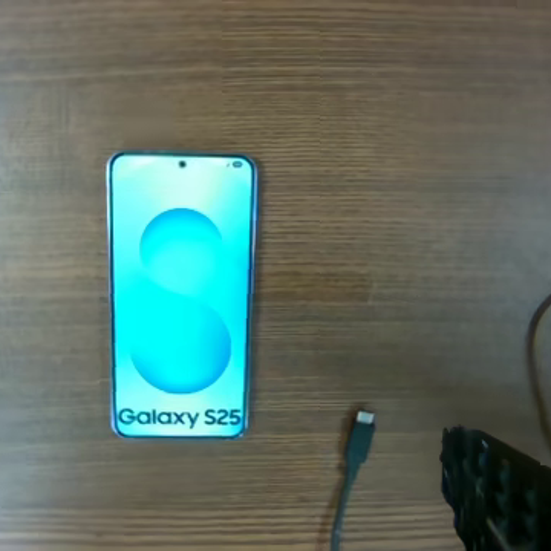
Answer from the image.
From the look of it, the phone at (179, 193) is two hundred forty millimetres from the camera.
The left/right displacement of the phone relative to the tool tip is twenty millimetres left.
The vertical component of the phone's offset from the gripper axis, in the wrist image, is three millimetres up.
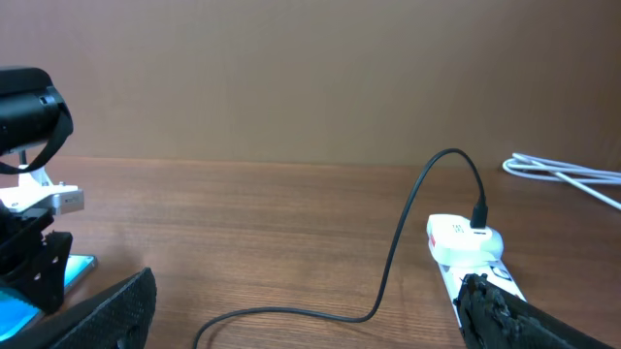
From the look of it, the phone at (20, 314) is three hundred four millimetres from the camera.
The left/right displacement of the phone at (20, 314) relative to the tool tip is two hundred seventy-nine millimetres left.
The vertical component of the phone at (20, 314)'s offset from the gripper axis, in the wrist image, is one hundred eighty millimetres down.
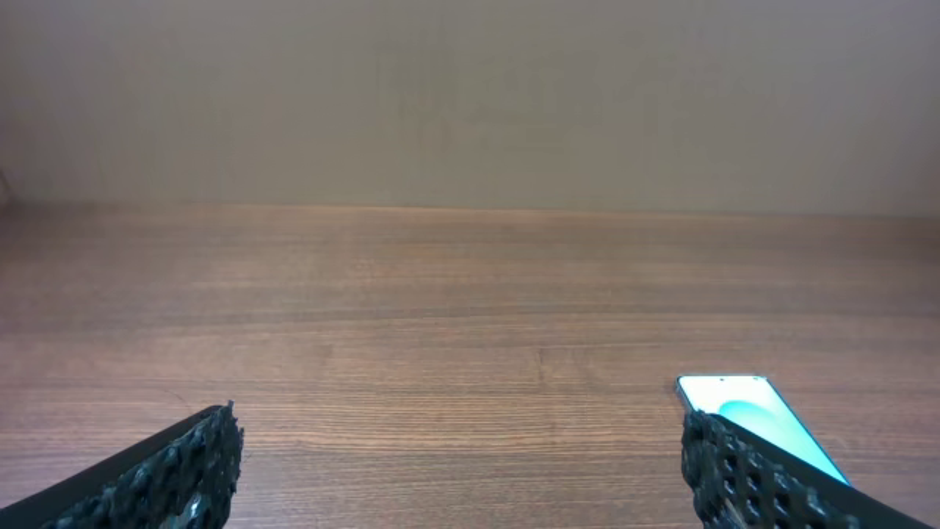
From the look of it, the phone is three hundred thirty-seven millimetres from the camera.
The left/right displacement of the phone relative to the tool tip is one hundred ninety-two millimetres right.
